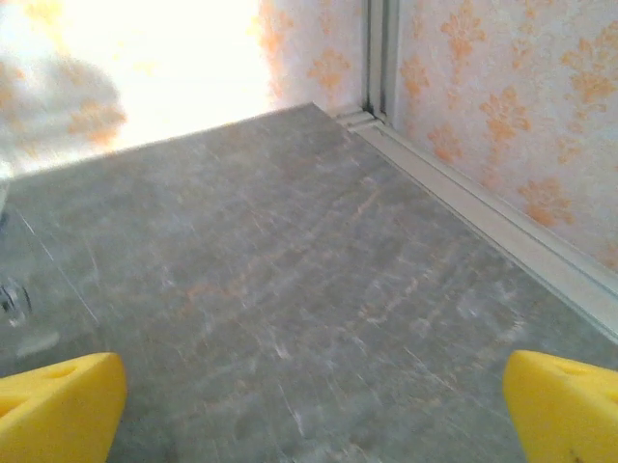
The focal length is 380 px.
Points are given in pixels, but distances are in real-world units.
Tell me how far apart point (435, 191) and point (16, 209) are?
401mm

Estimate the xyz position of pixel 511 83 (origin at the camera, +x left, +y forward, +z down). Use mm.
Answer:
(-181, 341, -132)

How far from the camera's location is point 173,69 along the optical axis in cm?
42.0

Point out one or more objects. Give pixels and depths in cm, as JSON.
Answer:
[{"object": "metal corner rail", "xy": [483, 217], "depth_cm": 32.1}, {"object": "orange-patterned wall", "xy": [502, 87], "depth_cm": 35.1}]

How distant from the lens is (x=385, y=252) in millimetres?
276

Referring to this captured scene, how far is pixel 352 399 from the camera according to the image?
194mm

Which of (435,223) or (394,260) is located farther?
(435,223)

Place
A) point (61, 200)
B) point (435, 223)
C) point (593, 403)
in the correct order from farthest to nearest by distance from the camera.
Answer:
point (61, 200) → point (435, 223) → point (593, 403)

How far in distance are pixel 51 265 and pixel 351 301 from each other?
0.23m

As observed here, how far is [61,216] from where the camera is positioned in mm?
343

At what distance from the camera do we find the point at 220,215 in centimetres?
32.6

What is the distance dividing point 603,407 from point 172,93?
0.47 m

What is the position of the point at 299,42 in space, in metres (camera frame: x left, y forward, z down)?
(0.016, 0.462, -0.229)

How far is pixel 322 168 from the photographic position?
376 millimetres

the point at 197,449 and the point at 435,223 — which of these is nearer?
the point at 197,449

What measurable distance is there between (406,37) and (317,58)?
11.2cm

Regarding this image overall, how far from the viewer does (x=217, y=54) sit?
1.414ft

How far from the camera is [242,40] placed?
0.43 metres
